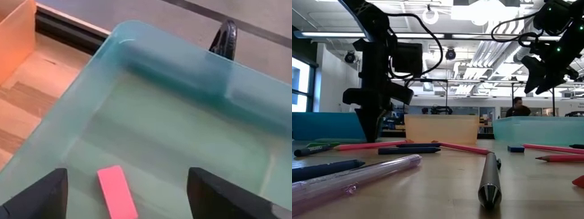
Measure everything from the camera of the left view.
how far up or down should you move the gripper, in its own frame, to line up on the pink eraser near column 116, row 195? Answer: 80mm down
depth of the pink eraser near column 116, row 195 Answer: 241mm
